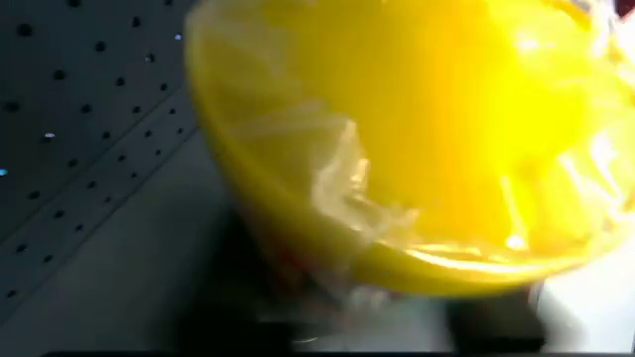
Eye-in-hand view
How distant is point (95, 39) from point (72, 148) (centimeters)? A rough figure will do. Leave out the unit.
6
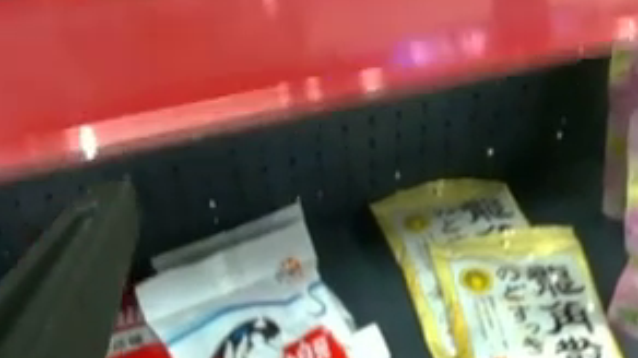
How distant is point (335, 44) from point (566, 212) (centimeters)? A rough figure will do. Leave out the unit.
53
